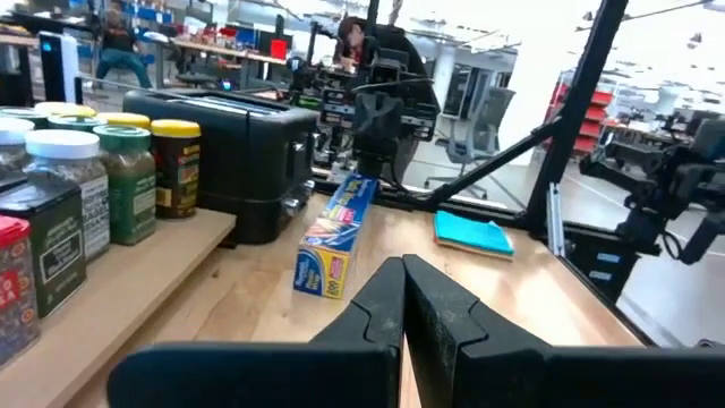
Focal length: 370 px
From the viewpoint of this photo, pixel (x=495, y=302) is 47.6 cm away.
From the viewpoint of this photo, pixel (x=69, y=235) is 26.2 cm away.
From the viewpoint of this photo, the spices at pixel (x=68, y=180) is 27.6 cm away.
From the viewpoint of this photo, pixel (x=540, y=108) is 437.4 cm away.
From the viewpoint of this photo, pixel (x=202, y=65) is 423.6 cm away.
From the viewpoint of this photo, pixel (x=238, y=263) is 44.6 cm away.
